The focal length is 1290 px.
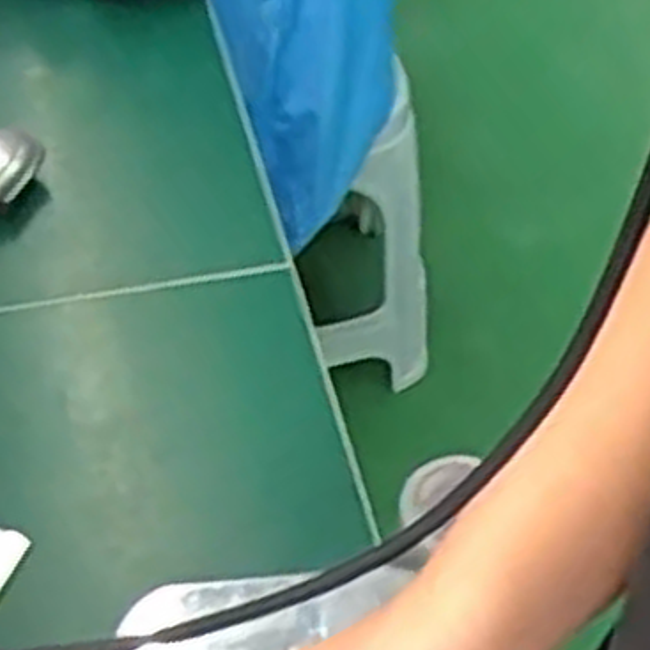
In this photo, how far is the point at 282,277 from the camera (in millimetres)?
920

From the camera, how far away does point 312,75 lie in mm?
1363

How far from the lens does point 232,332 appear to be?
2.915 ft

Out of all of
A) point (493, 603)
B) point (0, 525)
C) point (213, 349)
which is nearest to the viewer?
point (493, 603)

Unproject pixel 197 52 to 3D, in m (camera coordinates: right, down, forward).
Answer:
(-0.108, -0.228, 1.102)

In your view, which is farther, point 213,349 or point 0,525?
point 213,349

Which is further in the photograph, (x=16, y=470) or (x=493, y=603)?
(x=16, y=470)

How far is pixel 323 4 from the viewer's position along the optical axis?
4.321ft

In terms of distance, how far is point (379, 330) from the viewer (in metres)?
1.693

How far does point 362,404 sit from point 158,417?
0.902m

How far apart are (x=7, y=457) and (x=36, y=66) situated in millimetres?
384

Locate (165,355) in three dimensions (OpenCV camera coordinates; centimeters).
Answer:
(-10.8, 2.0, 87.2)

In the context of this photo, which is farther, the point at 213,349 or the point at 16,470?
the point at 213,349

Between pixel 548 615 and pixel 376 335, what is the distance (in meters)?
1.244

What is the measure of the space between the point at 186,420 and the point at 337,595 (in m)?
0.287

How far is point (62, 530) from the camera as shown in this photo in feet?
2.525

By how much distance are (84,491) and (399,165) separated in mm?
842

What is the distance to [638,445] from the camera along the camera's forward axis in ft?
1.486

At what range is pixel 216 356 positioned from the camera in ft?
2.856

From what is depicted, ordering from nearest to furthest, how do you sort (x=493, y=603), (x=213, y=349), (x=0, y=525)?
(x=493, y=603) < (x=0, y=525) < (x=213, y=349)

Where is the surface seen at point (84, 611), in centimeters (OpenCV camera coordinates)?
(-14.0, 16.7, 73.6)

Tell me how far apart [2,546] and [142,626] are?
217mm

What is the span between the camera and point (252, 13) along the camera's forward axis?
1235 mm
